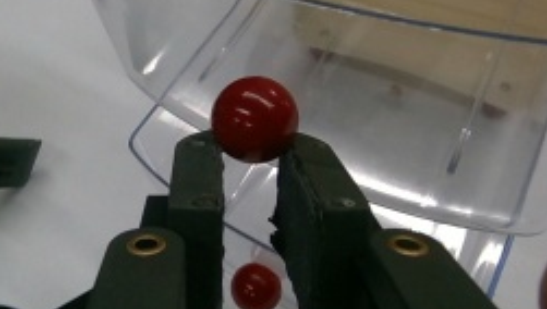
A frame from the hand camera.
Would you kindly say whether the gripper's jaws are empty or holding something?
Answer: The jaws are holding something between their tips.
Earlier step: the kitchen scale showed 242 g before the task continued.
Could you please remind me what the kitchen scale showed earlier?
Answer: 242 g
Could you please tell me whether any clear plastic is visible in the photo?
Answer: Yes, there is a clear plastic container in view.
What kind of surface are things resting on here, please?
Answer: A plain white surface.
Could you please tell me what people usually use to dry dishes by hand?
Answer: A dish towel.
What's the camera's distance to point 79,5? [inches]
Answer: I'd estimate 12.8 inches.
